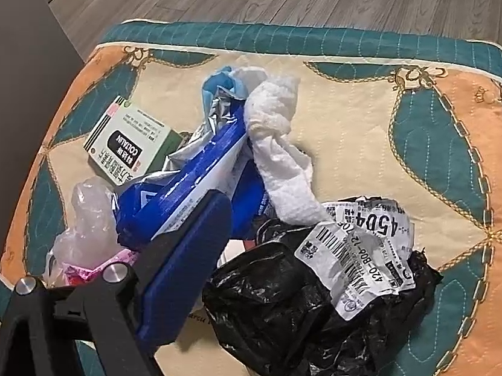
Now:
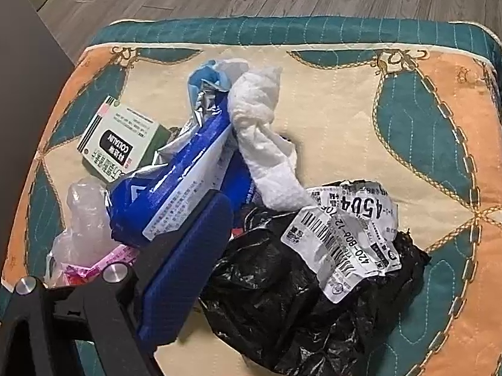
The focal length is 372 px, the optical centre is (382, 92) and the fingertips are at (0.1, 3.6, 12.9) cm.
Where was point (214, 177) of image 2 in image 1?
[227, 187]
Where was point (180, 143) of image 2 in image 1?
[193, 150]
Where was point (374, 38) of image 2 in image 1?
[392, 53]
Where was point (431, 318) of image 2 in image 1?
[440, 337]
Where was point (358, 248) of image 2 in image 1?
[372, 266]
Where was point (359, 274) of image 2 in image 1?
[372, 292]
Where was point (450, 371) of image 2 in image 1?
out of view
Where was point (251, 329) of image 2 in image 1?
[260, 343]
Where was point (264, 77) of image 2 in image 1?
[282, 87]
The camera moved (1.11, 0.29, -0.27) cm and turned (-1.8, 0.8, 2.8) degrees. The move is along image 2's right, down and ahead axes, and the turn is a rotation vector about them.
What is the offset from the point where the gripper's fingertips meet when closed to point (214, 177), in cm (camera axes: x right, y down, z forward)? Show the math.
Match in image 1: (227, 187)
Lens distortion: too large to triangulate
Depth by eye ≈ 23.7 cm
Right of the camera ≈ -11.7 cm
Down from the camera ≈ 5.9 cm
Offset = (right, down, depth) − fingertips = (-11.7, 5.9, 23.7) − (0.1, 3.6, 12.9) = (-11.8, 2.3, 10.8) cm
If I closed now, would that point be between the fingertips? no
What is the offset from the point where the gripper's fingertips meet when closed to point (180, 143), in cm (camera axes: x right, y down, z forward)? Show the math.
Match in image 1: (193, 150)
Lens distortion: too large to triangulate
Depth by eye ≈ 24.6 cm
Right of the camera ≈ -14.9 cm
Down from the camera ≈ 3.8 cm
Offset = (right, down, depth) − fingertips = (-14.9, 3.8, 24.6) − (0.1, 3.6, 12.9) = (-15.0, 0.2, 11.7) cm
If I closed now, would that point be between the fingertips? no
